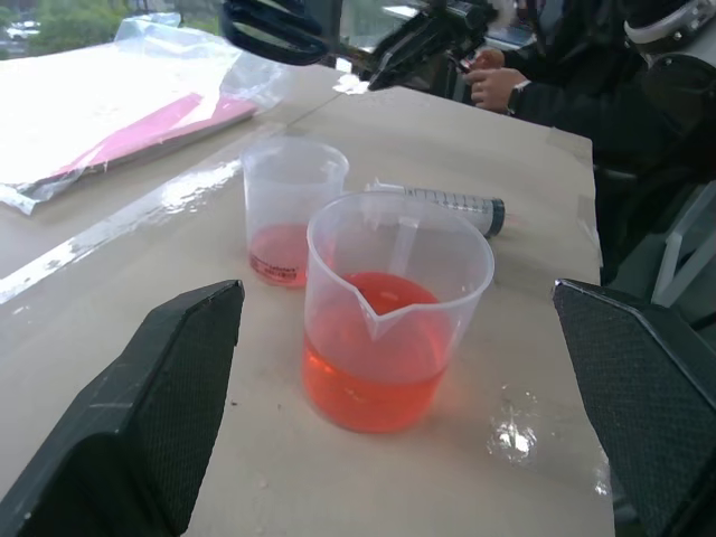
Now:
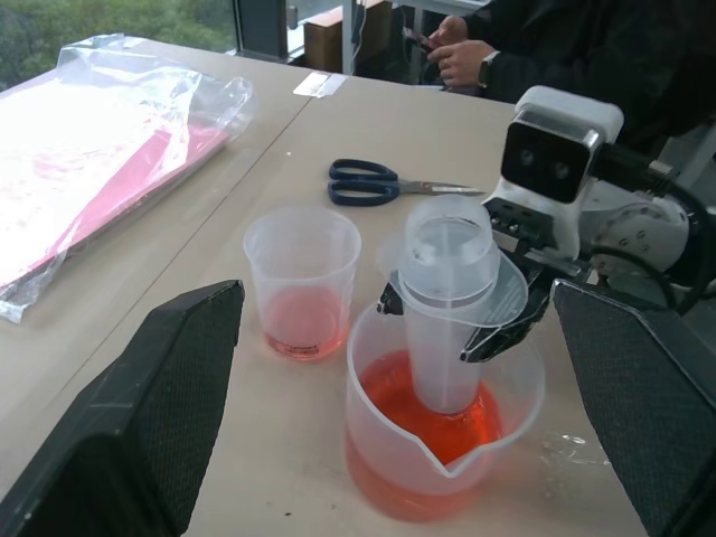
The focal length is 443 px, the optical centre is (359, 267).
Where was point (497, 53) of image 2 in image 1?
[528, 82]
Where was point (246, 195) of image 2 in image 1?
hidden
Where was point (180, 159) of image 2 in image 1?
[207, 115]
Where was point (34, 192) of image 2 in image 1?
[69, 118]
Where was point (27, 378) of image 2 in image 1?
[24, 260]
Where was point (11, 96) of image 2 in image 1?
[71, 53]
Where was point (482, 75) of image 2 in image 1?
[512, 101]
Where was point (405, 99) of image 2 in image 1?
[430, 104]
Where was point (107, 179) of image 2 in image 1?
[137, 119]
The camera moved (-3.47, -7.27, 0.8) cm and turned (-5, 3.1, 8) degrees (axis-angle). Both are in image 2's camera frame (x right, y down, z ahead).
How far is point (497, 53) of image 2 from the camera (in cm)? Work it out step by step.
Match in image 1: (528, 82)
Lens distortion: small
With the camera's turn undone = (528, 82) rotated by (5, -3.1, -8) degrees = (477, 18)
Parallax in y = 18 - 53 = -35 px
Pixels from centre = 18 - 267 = -249 px
Depth = (focal length × move down - pixels from centre × move ahead) / parallax = (443 × (-7.27) - (-249) × 0.8) / (-35) = (-3220.61 - (-199.2)) / (-35) = -3021.41 / (-35) = 86.3 cm
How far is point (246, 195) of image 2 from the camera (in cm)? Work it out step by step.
Match in image 1: hidden, so can't triangulate
Depth by eye ≈ 46.5 cm
